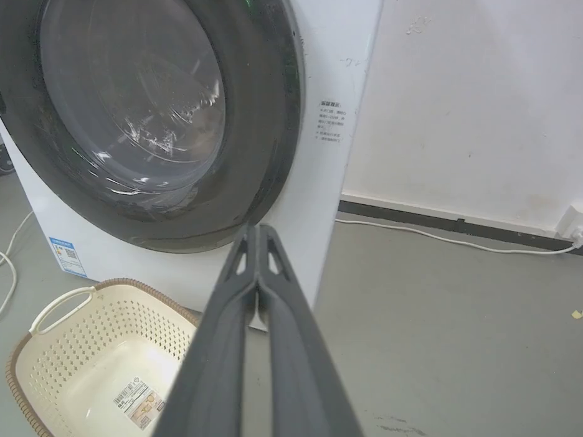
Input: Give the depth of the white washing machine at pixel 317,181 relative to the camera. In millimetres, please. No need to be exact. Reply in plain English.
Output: It's 407 mm away.
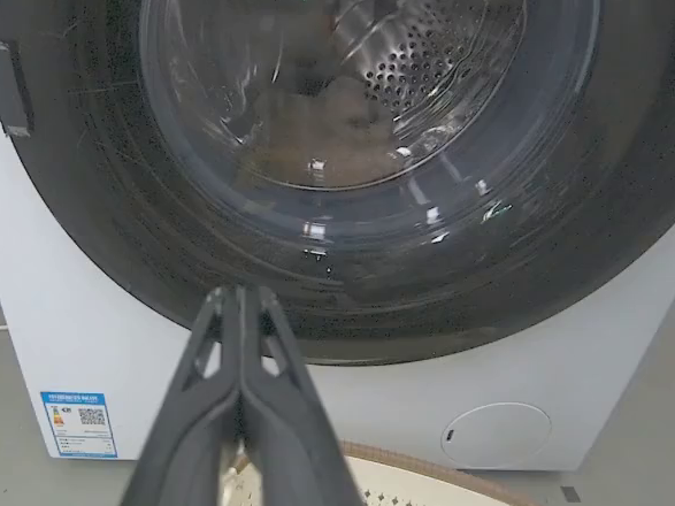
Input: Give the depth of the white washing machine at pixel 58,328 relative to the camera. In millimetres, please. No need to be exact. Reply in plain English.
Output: It's 498 mm away.
